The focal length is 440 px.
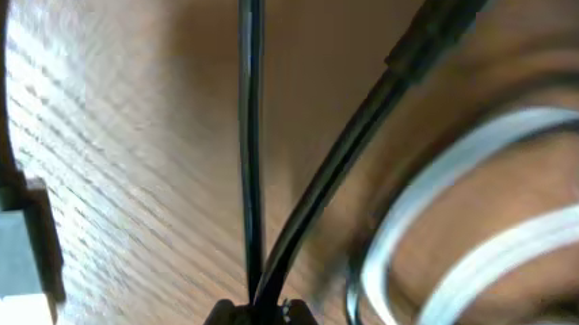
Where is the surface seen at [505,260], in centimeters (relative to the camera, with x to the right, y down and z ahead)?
(7.3, 3.4, 15.4)

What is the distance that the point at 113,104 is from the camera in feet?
0.34

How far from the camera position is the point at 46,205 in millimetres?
108

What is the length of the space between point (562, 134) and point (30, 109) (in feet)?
0.48

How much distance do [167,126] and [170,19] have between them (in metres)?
0.03

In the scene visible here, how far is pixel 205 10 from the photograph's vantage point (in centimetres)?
9.9

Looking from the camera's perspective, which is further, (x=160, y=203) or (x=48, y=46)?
(x=160, y=203)

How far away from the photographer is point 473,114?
0.13 meters

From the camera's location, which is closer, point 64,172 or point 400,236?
point 64,172

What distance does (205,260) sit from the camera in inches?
4.96

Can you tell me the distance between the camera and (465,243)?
5.78 inches

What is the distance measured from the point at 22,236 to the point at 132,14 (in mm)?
61

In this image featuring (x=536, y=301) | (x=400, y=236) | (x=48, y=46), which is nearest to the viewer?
(x=48, y=46)

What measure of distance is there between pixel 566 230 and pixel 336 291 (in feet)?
0.27

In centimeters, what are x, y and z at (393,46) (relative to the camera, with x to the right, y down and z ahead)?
(2.6, -3.0, 11.5)

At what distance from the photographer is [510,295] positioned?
16.2cm

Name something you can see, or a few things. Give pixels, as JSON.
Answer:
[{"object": "white cable", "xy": [416, 194]}, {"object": "black cable", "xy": [251, 129]}]

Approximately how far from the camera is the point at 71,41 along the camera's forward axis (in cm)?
9.4
